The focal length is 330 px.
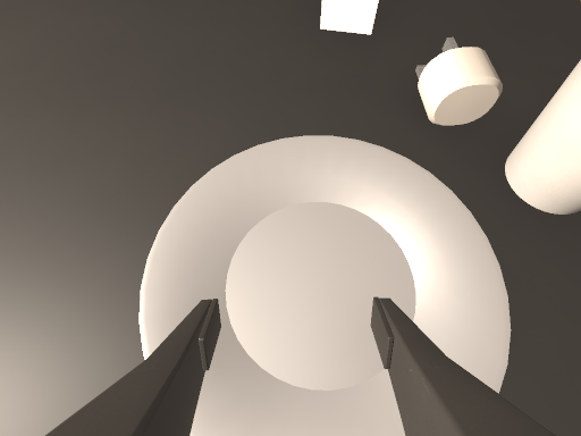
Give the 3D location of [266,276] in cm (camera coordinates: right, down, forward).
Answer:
(-1.2, 2.9, 16.5)

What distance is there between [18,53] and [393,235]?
0.967 ft

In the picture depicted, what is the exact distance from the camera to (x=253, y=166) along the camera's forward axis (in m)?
0.181

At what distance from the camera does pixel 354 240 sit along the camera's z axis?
0.173 metres

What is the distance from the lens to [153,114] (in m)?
0.218

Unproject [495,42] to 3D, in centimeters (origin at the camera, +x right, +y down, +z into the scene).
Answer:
(15.2, -13.0, 24.6)

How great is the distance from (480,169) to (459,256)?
6.8 cm

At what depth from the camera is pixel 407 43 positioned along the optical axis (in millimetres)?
247

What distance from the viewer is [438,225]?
0.167m

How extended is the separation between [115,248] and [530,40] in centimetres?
31.7

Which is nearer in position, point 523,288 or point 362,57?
point 523,288

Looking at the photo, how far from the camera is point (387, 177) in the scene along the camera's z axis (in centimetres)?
17.9

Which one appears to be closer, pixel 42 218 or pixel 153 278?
pixel 153 278

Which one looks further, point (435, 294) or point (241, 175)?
point (241, 175)

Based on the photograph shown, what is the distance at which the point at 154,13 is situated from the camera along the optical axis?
0.872 feet

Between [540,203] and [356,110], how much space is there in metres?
0.118

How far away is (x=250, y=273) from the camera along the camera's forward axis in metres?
0.165
